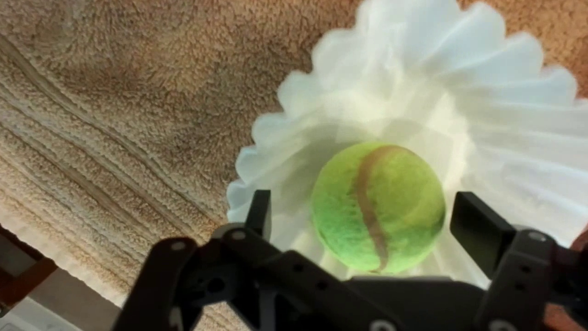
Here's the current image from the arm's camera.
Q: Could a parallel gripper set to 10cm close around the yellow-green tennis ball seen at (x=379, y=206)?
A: Yes.
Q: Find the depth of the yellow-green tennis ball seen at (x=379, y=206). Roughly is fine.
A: Close to 14cm.
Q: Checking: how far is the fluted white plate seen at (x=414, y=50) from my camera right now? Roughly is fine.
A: 14cm or so.
